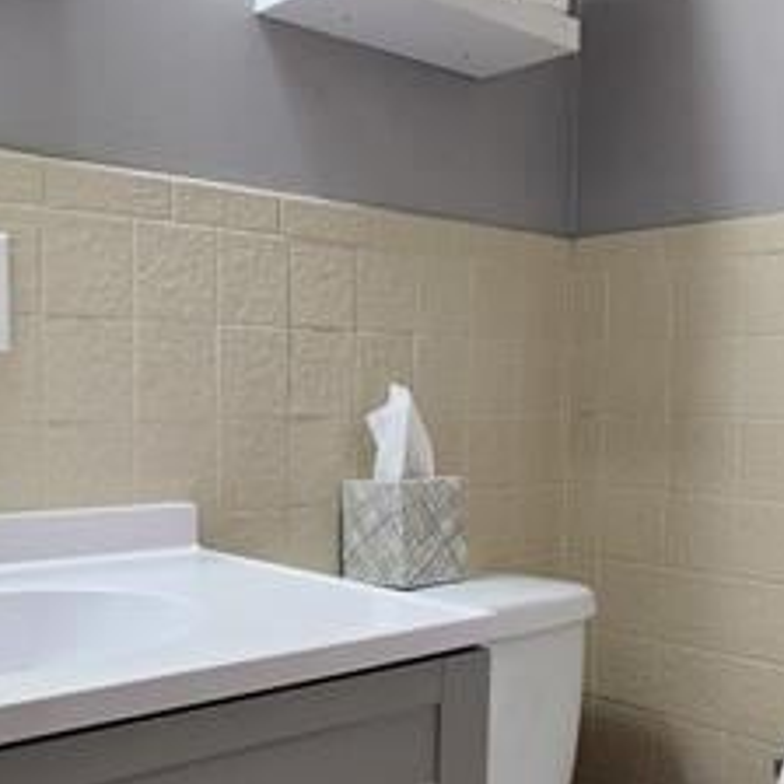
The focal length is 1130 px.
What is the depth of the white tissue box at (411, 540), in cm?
133.6
